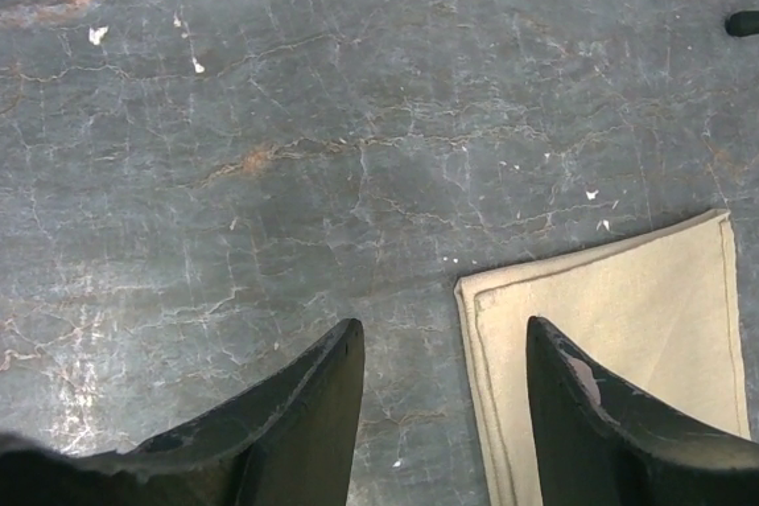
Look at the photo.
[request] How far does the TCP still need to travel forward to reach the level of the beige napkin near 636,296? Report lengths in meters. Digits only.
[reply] 0.17
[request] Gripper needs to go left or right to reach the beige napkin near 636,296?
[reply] right
